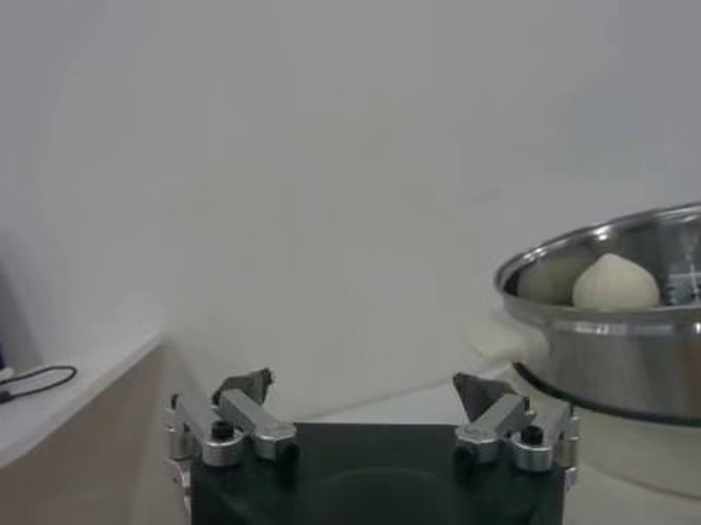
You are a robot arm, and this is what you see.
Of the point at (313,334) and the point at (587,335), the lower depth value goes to the point at (587,335).
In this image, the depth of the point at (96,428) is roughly seventy-nine centimetres.
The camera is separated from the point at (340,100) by seventy centimetres.
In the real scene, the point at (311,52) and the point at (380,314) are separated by forty-one centimetres, point to point.
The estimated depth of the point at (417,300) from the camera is seventy-four centimetres.
